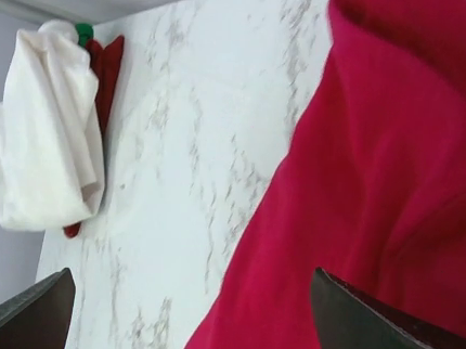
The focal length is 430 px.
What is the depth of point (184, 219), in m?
0.30
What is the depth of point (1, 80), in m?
0.64
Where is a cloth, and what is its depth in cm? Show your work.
Pixel: (42, 145)
Edges: (35, 32), (49, 227)
Span in pixels = √((49 - 35)² + (227 - 32)²) = 196 px
Real span ≈ 21.1 cm
Depth = focal length × real span / span in pixels = 430 × 21.1 / 196 = 46.3 cm
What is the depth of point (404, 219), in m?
0.15
